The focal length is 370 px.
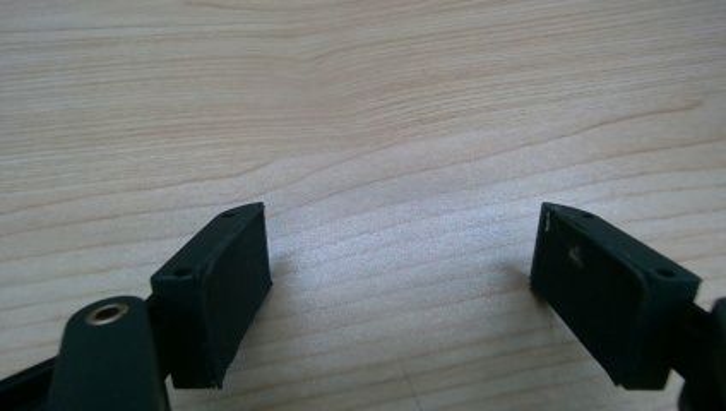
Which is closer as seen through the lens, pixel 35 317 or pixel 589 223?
pixel 589 223

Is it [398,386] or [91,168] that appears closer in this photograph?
[398,386]

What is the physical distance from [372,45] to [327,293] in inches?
4.07

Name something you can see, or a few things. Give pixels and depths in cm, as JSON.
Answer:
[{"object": "wooden desk", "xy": [368, 103], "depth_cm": 13.6}]

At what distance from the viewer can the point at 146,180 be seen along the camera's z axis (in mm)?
121

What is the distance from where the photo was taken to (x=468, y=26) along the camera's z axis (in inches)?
6.19

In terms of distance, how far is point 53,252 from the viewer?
0.109 meters

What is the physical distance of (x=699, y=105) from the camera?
13.5 cm

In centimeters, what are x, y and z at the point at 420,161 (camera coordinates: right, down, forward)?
(1.9, -1.5, 12.4)

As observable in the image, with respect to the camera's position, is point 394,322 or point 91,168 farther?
point 91,168

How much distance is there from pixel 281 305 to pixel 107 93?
109 millimetres

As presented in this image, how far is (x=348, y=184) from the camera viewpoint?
120 millimetres

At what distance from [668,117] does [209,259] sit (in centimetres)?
15.8

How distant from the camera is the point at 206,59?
148mm

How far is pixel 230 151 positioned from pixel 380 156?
0.051m

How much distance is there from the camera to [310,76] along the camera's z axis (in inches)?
5.64

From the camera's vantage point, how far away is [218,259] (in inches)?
2.63

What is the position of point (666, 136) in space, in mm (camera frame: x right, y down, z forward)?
(106, -24, 128)
